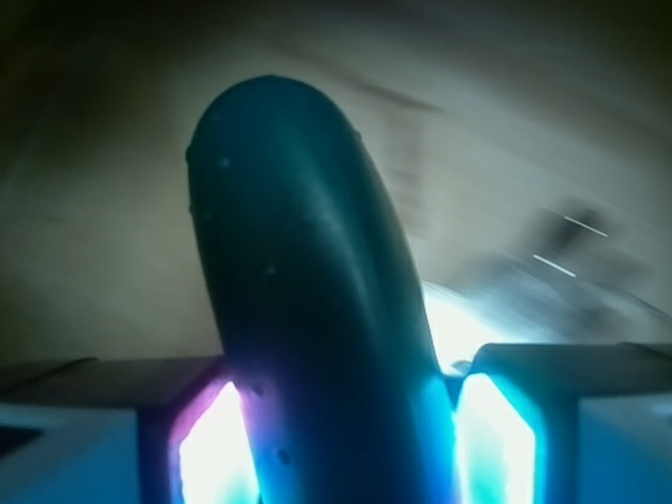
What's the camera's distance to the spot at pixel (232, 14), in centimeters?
around 10.3 centimetres

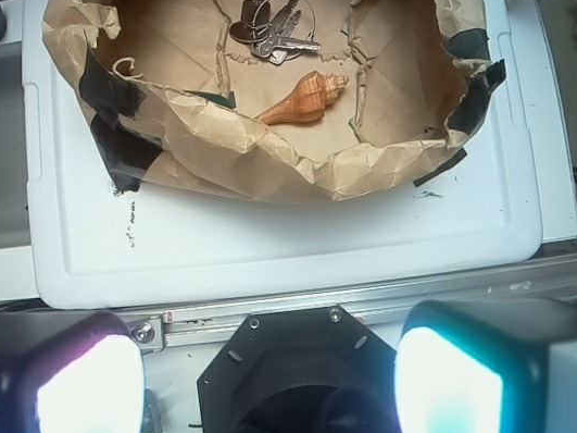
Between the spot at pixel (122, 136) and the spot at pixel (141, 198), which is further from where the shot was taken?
the spot at pixel (141, 198)

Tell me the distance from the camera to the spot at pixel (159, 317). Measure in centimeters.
around 27.5 centimetres

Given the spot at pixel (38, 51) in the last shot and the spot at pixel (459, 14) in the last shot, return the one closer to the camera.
the spot at pixel (459, 14) in the last shot

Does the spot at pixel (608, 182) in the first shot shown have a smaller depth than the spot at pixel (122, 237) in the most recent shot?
yes

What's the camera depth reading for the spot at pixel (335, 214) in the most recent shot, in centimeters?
around 28.6 centimetres

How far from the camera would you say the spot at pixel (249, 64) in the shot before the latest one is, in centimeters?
around 10.2 centimetres

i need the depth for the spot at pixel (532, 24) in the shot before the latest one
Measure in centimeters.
around 10.5 centimetres

